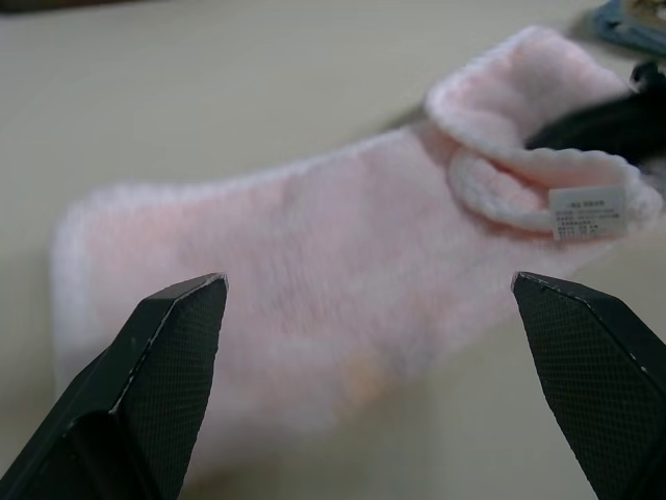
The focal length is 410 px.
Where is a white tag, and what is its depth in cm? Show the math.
Position in the image: (584, 213)
Edges: (586, 188), (589, 238)
Span in pixels = sqrt((589 - 586)^2 + (238 - 188)^2) = 50 px
Physical span: about 2.2 cm
Depth = focal length * physical span / span in pixels = 410 * 2.2 / 50 = 18.0 cm
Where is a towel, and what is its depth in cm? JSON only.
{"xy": [370, 255], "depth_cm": 16.9}
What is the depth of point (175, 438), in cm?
6.9
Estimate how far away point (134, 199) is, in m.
0.172
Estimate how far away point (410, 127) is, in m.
0.233
